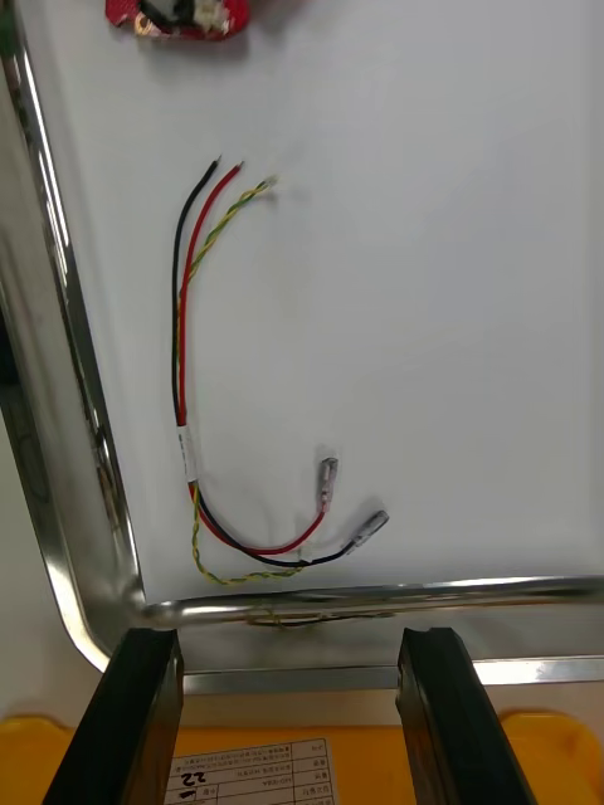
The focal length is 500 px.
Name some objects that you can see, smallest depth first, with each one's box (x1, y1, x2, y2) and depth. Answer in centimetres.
metal tray: [0, 31, 604, 693], 18.6 cm
wire harness: [171, 160, 389, 586], 19.5 cm

